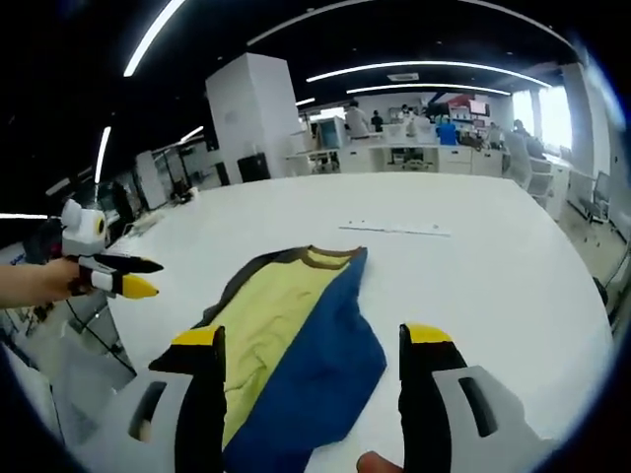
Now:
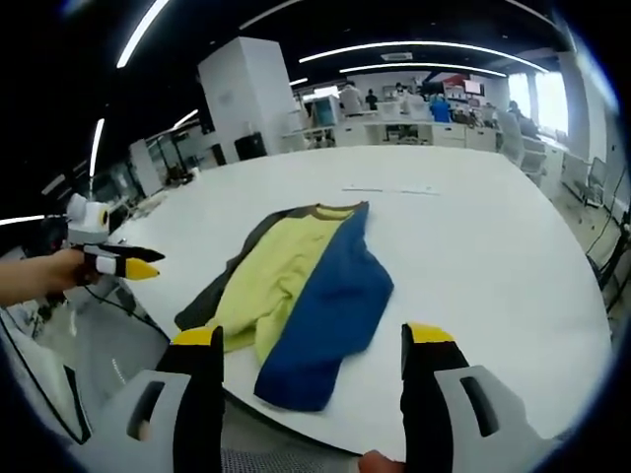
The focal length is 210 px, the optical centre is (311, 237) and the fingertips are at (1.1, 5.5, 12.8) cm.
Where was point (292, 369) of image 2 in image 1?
[257, 457]
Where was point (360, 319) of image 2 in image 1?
[342, 406]
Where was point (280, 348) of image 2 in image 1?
[246, 432]
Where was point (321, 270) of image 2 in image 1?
[305, 336]
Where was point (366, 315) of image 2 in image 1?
[349, 401]
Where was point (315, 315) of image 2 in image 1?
[294, 393]
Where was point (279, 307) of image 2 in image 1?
[251, 381]
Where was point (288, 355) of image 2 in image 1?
[256, 441]
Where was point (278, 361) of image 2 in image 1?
[242, 448]
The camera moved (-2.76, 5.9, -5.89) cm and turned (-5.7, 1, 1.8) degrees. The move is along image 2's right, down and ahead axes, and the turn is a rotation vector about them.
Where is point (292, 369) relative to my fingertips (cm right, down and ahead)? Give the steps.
Same point in image 1: (257, 457)
Lens distortion: too large to triangulate
Depth ≈ 18.9 cm
Right of the camera ≈ -2.0 cm
Down from the camera ≈ 13.9 cm
Offset = (right, down, depth) - fingertips = (-2.0, 13.9, 18.9) - (1.1, 5.5, 12.8) = (-3.1, 8.4, 6.1) cm
Between the fingers? no
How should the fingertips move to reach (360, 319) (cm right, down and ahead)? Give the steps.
Same point in image 1: (342, 406)
Lens distortion: too large to triangulate
Depth ≈ 24.8 cm
Right of the camera ≈ 6.3 cm
Down from the camera ≈ 10.5 cm
Offset = (right, down, depth) - fingertips = (6.3, 10.5, 24.8) - (1.1, 5.5, 12.8) = (5.2, 5.0, 12.0) cm
Between the fingers? no
